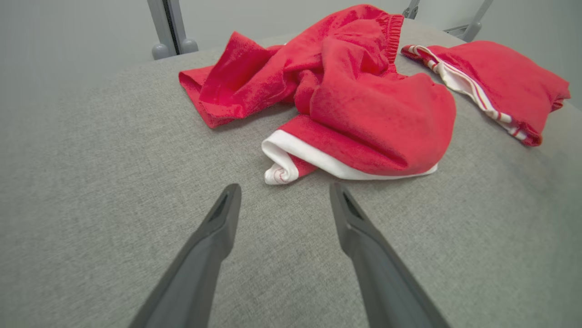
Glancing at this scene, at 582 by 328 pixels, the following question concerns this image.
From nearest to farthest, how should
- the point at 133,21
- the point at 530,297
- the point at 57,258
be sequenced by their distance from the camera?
the point at 57,258
the point at 530,297
the point at 133,21

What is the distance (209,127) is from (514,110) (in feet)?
1.086

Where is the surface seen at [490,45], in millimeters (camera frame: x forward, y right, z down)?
(331, 311, -176)

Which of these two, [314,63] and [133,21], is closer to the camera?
[314,63]

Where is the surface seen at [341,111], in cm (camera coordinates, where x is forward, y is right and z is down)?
(14.6, 3.3, -3.1)

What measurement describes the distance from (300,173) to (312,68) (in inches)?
3.39

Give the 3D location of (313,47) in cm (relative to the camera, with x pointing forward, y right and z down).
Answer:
(20.1, 2.2, -10.1)

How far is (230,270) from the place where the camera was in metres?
0.125

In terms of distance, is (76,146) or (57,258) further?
(76,146)

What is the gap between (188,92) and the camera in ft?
0.699

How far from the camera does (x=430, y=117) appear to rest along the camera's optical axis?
16.2cm

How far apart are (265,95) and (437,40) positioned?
1.288 feet

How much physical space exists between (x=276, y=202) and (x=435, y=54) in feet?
1.060

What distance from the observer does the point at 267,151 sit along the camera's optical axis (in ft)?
0.494

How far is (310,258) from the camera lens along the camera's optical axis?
134 mm

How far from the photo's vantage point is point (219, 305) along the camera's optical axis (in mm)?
115

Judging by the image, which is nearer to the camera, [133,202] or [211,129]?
[133,202]

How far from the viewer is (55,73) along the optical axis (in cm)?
43.1

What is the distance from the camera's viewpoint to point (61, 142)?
171 millimetres

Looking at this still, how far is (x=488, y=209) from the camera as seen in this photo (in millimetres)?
177

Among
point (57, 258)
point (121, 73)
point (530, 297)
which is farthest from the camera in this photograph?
point (121, 73)

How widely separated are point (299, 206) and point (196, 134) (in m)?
0.102

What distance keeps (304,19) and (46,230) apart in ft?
2.521
